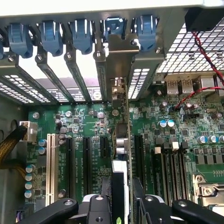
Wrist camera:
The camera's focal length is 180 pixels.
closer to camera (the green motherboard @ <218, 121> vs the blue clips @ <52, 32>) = The blue clips.
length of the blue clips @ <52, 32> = 1 inch.
